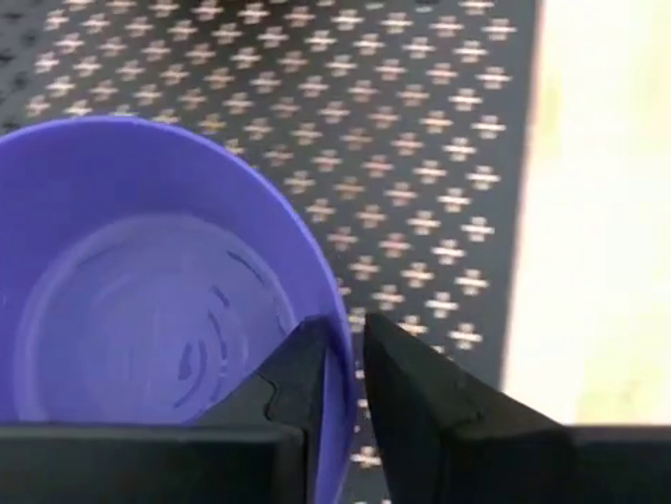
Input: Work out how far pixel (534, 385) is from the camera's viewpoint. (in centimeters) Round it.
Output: 27 centimeters.
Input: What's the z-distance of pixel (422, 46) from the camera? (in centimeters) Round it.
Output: 15 centimeters.
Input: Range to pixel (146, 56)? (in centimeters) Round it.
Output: 15 centimeters.
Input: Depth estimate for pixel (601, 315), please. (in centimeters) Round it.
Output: 27 centimeters.
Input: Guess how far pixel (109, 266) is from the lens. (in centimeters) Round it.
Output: 13 centimeters.
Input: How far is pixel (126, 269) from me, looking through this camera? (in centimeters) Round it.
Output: 13 centimeters.
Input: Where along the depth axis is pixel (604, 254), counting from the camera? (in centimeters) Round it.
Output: 27 centimeters.
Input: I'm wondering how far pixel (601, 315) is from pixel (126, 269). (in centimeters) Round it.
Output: 26 centimeters.
